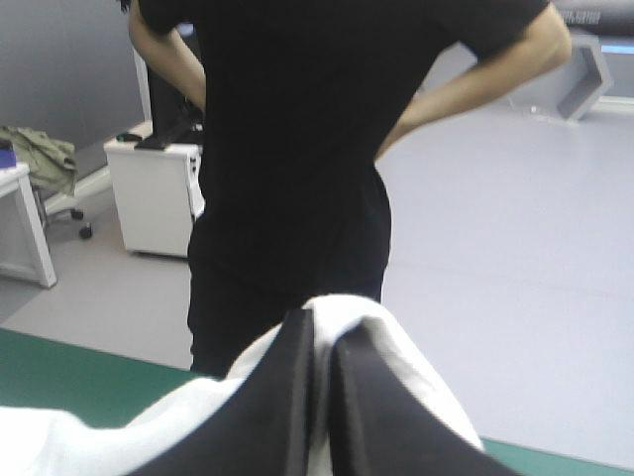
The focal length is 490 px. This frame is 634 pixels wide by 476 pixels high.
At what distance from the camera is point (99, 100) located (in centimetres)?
359.4

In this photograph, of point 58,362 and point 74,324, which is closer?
point 58,362

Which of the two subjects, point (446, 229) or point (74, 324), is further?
point (446, 229)

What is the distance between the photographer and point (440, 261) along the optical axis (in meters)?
2.28

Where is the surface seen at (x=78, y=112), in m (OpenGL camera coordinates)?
(-1.635, 0.708, -3.406)

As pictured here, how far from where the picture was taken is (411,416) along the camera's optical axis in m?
0.07

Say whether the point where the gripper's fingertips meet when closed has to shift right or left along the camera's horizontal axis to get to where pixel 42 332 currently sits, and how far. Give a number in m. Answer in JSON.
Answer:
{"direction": "left", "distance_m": 1.101}

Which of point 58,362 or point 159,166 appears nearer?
point 58,362

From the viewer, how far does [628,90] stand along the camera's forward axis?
422.0 cm

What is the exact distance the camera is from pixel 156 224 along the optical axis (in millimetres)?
2388

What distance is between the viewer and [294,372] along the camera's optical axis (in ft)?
0.29

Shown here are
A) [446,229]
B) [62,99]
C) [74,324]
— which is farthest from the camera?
[62,99]

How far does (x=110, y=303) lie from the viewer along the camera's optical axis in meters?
2.13

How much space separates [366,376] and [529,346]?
1936 mm

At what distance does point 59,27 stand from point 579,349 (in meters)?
3.40

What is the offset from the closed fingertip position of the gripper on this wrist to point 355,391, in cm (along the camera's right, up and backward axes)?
(0.5, 0.3, 4.1)

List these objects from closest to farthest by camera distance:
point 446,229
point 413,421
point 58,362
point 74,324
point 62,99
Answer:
1. point 413,421
2. point 58,362
3. point 74,324
4. point 446,229
5. point 62,99

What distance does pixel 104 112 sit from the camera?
11.975ft

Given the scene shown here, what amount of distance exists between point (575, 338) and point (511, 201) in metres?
1.13

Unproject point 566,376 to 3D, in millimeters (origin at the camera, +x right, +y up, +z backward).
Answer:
(851, -548, -1680)

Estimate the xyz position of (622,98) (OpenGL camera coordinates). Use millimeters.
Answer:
(2643, 1003, -4256)

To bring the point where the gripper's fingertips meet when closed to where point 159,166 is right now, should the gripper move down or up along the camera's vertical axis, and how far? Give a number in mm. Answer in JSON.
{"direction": "up", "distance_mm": 255}

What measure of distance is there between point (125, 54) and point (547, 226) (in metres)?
3.22

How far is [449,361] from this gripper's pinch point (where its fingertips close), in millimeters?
1747

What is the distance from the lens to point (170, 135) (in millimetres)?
2378

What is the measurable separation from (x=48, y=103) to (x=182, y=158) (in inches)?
60.30

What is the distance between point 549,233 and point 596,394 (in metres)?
1.06
